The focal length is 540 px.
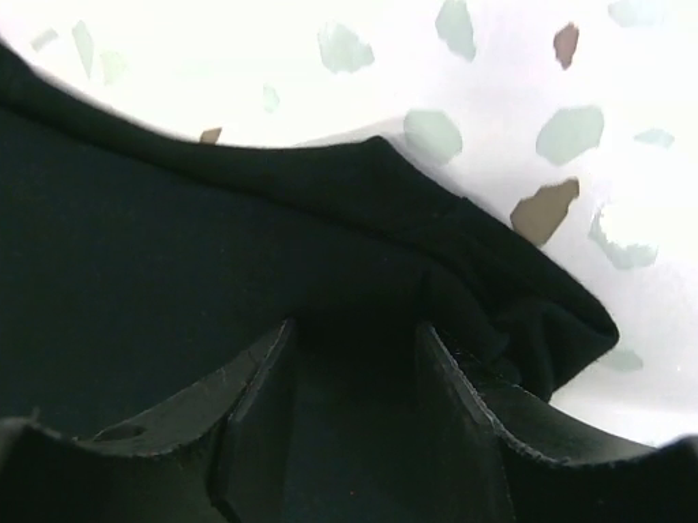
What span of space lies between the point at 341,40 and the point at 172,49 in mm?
48

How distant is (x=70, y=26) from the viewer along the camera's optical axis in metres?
0.151

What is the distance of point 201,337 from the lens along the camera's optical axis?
6.50 inches

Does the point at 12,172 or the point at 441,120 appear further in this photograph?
the point at 12,172

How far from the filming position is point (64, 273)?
17.2cm

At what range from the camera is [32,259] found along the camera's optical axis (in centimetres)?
17.4

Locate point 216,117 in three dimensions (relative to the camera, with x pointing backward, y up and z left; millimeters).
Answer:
(-148, 39, 36)

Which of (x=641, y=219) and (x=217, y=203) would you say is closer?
(x=641, y=219)

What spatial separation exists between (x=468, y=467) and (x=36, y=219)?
0.153 m

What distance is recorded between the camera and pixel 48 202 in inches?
6.56

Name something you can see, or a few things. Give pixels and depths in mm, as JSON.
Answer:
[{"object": "black cloth", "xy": [119, 207], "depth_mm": 161}]

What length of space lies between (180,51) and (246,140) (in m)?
0.029

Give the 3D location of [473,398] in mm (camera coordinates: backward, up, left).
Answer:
(-90, -23, -21)

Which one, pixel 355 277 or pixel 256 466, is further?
pixel 355 277

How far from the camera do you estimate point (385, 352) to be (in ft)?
0.498

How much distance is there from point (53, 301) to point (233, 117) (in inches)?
3.49

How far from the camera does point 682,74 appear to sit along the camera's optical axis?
112mm

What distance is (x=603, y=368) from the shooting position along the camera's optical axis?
0.467 feet
